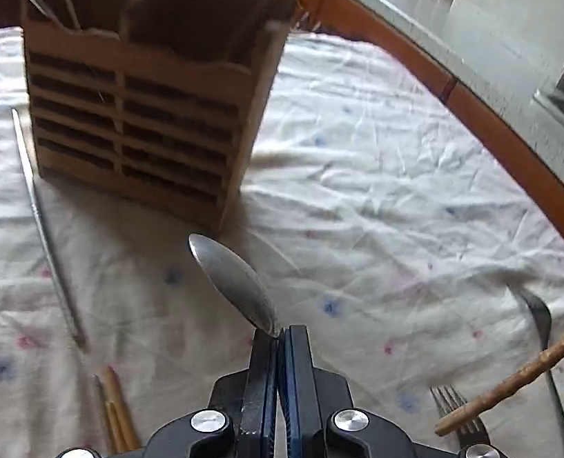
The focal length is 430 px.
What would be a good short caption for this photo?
A robot gripper works above a cloth-covered table scattered with utensils.
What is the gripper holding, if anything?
The gripper is holding a metal spoon between its black fingers.
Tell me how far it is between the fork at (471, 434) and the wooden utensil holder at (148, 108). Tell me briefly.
Looks like 25.8 cm.
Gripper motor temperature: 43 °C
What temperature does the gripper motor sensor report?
The gripper motor sensor reports 43 °C.
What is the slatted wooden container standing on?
It is standing on a pale cloth with small coloured spots.
